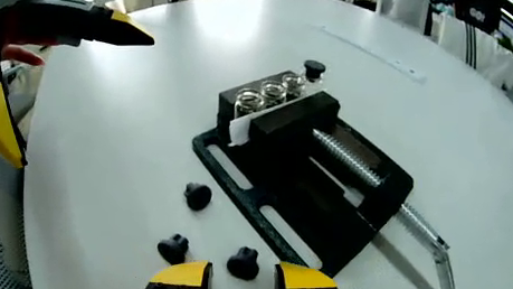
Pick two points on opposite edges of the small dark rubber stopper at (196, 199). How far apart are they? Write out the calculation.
Actual size ≈ 1.9 cm
Edges: (195, 210), (199, 183)
Apparent size = √((199 - 195)² + (210 - 183)²) = 27 px
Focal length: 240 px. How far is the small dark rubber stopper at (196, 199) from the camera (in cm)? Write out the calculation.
Depth = focal length · actual size / apparent size = 240 · 1.9 / 27 = 16.9 cm
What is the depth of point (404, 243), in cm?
13.5
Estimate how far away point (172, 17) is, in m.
0.521
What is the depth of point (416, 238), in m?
0.136
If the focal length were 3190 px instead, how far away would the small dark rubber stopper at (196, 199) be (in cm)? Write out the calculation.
Depth = focal length · actual size / apparent size = 3190 · 1.9 / 27 = 224.5 cm
